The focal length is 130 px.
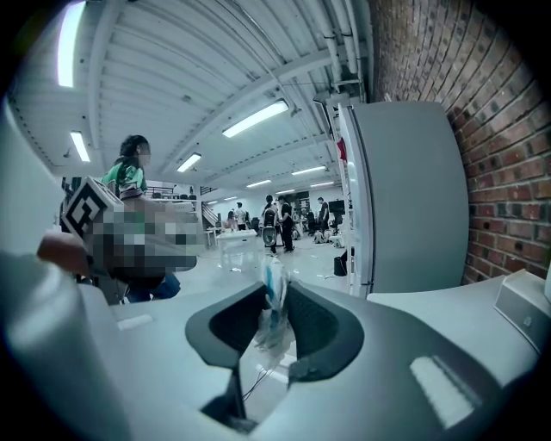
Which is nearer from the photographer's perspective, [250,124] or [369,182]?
[369,182]

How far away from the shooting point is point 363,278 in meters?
0.467

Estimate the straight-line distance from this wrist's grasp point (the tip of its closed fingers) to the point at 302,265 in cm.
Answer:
248.8

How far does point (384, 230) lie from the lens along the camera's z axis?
16.92 inches

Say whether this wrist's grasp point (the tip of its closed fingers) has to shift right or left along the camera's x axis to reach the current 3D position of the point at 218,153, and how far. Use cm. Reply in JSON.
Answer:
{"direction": "left", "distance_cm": 159.9}

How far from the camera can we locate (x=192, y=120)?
177.3cm

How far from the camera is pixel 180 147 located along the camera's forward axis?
2.373m

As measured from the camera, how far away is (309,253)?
3070 mm

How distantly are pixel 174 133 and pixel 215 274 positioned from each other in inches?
116.40

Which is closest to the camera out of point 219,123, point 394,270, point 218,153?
point 394,270

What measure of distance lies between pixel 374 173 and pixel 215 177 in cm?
476.8

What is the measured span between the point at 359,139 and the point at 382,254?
48.5 centimetres

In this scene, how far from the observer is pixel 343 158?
0.708 metres

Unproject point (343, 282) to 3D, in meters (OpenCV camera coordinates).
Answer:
(0.902, 0.890, 1.573)

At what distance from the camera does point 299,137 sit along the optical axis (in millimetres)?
2840

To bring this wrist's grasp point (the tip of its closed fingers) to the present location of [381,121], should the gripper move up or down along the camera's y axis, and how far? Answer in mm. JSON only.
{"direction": "up", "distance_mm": 465}

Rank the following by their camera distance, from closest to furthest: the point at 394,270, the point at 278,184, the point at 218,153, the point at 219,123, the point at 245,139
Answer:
the point at 394,270, the point at 219,123, the point at 245,139, the point at 218,153, the point at 278,184

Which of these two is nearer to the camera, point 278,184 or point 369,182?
point 369,182

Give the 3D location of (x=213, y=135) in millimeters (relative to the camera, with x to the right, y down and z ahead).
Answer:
(-1374, -1764, 2322)

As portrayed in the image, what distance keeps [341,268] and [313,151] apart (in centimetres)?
321.5

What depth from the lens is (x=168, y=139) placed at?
2.050 m

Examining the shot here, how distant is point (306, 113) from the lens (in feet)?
6.566

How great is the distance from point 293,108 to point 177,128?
2210mm

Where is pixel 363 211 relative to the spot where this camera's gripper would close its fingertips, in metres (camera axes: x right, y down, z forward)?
(0.349, -0.081, 0.355)

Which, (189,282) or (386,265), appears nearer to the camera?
(386,265)

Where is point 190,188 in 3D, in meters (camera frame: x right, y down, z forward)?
(-3.234, -1.128, 4.239)

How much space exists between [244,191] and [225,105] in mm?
2969
